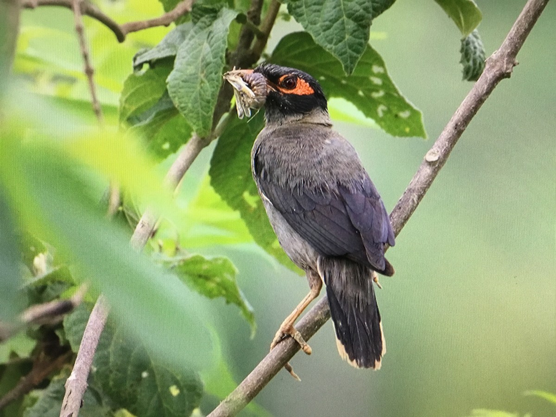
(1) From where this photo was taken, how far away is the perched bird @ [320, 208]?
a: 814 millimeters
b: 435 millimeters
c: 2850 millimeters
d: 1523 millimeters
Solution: b: 435 millimeters
